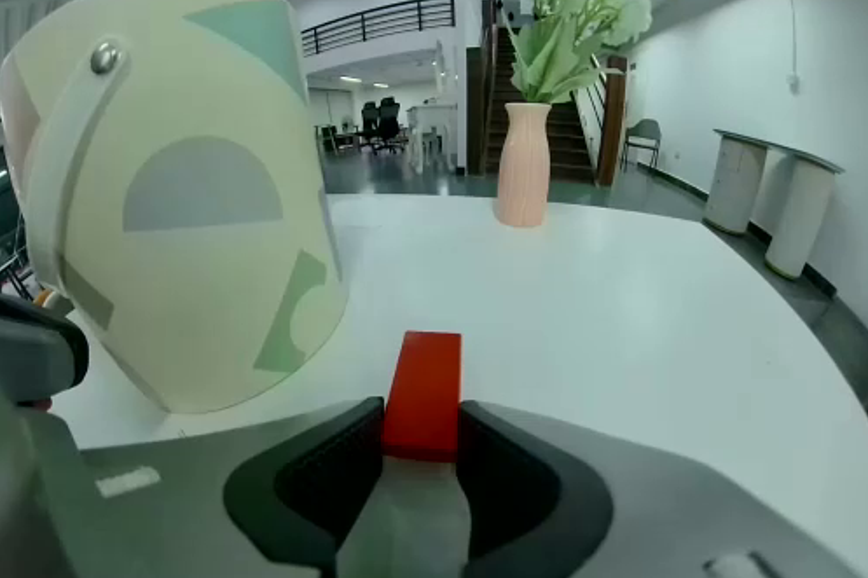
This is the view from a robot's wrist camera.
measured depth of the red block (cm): 11.3
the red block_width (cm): 3.0
